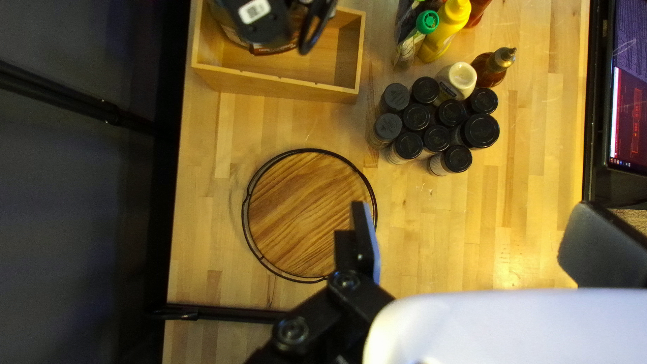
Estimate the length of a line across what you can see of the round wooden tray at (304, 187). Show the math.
Real size ≈ 24.4 cm
Edges: (258, 259), (350, 162)
Apparent size = √((350 − 258)² + (259 − 162)²) = 134 px
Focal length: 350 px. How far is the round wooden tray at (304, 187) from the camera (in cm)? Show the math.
Depth = focal length × real size ÷ apparent size = 350 × 24.4 ÷ 134 = 63.7 cm
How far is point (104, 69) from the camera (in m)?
0.699
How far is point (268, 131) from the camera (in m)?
0.678
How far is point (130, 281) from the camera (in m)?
0.797
